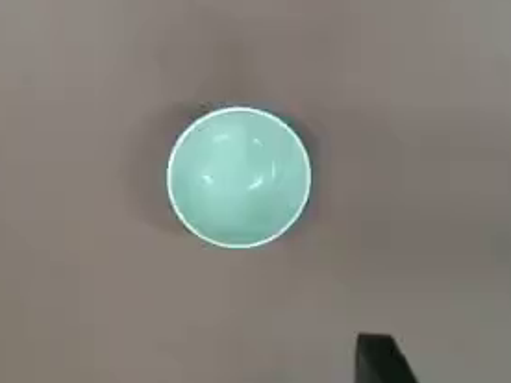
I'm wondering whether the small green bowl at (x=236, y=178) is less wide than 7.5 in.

Yes.

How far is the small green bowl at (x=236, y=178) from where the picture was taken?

It's roughly 645 mm from the lens.

